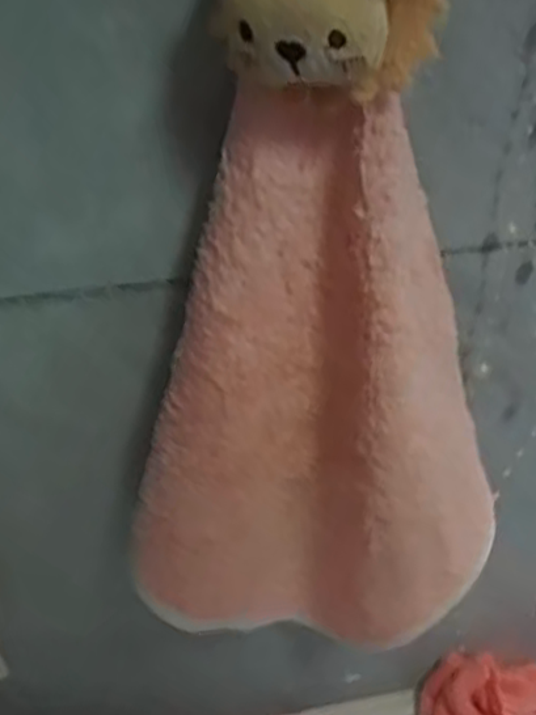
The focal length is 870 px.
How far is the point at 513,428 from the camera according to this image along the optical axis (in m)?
0.45

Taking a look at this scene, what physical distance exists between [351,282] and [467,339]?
0.351ft

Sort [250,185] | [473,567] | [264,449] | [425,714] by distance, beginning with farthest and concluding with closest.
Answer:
[425,714]
[473,567]
[264,449]
[250,185]

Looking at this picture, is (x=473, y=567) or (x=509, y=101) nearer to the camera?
(x=509, y=101)

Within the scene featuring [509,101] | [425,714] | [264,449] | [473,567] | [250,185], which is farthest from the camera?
[425,714]

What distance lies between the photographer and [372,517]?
15.29 inches

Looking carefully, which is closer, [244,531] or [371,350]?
[371,350]

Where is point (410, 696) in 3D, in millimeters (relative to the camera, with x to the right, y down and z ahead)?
(98, 233, 581)

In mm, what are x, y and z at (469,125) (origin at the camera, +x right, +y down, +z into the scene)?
(80, -91, 345)

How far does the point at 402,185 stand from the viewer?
31.5 centimetres

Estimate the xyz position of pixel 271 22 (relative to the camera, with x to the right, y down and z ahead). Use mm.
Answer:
(1, -95, 254)

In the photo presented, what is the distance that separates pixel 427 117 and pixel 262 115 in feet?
0.27

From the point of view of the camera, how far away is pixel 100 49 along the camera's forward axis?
299 mm

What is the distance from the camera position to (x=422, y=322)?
0.35m

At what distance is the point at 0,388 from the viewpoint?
371 mm

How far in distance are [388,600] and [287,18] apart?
10.99 inches

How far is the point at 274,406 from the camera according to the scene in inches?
14.64

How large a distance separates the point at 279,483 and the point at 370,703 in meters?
0.25

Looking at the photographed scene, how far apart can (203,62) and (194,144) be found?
0.106ft

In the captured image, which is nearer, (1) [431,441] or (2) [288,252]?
(2) [288,252]

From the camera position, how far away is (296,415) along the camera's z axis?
384mm

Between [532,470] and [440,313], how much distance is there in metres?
0.16

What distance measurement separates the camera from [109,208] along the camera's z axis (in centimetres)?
33.2
